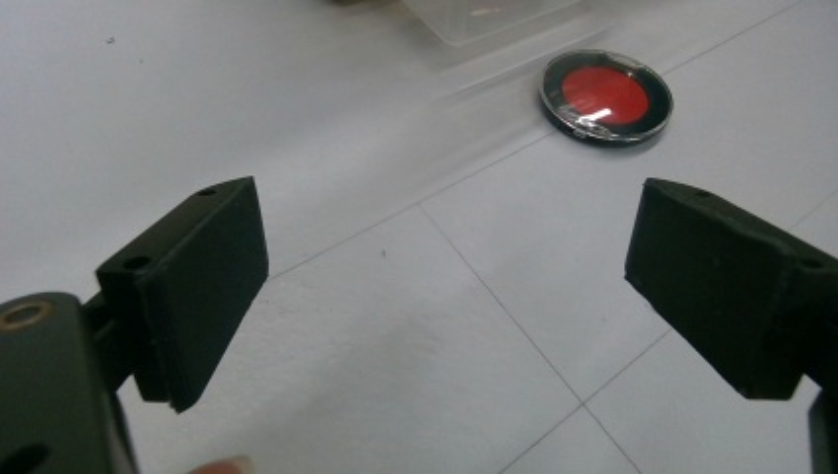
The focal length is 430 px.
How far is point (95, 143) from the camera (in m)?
0.186
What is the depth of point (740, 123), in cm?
20.6
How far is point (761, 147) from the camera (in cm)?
19.8
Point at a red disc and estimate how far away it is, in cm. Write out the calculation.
Pixel: (605, 95)
Edges: (564, 95), (647, 95)
Span in pixels = 647 − 564 = 83 px
Actual span ≈ 4.0 cm
Depth = focal length × actual span / span in pixels = 430 × 4.0 / 83 = 20.7 cm
